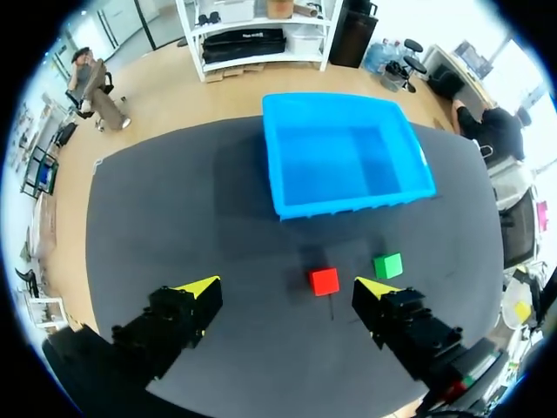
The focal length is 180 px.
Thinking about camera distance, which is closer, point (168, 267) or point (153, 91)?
point (168, 267)

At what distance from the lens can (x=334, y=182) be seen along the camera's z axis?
261 millimetres

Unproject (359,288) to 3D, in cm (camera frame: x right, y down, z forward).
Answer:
(4.0, 4.1, 8.8)

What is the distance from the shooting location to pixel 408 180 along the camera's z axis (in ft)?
0.810

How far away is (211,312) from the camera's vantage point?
3.30 inches

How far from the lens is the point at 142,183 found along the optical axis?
9.45 inches

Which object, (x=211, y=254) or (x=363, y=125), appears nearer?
(x=211, y=254)

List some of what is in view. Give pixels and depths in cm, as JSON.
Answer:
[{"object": "green cube", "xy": [389, 265], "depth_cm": 21.2}, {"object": "red cube", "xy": [324, 281], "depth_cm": 20.4}, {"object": "box", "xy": [357, 205], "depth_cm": 18.4}]

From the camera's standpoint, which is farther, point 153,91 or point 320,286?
point 153,91

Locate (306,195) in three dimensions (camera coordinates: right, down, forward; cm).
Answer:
(2.8, -2.4, 25.4)

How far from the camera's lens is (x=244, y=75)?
124.7 centimetres

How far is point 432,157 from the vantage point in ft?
0.978

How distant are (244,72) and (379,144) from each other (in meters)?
1.588

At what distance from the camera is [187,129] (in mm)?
276

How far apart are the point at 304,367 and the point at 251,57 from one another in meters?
1.836

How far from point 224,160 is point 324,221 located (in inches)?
6.88

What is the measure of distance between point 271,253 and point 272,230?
3.1 cm

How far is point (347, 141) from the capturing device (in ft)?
0.916
